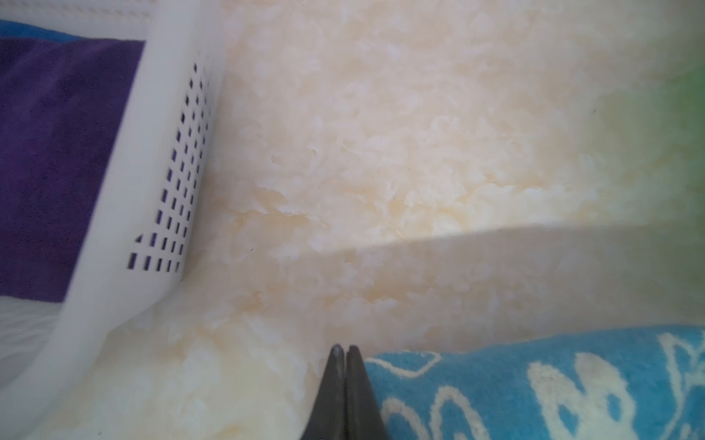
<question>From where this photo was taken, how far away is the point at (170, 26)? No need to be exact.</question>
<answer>10 cm</answer>
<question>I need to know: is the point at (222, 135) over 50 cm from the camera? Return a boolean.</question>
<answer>false</answer>
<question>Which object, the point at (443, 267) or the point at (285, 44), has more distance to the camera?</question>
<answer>the point at (285, 44)</answer>
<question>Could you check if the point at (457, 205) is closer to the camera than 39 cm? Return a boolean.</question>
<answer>true</answer>
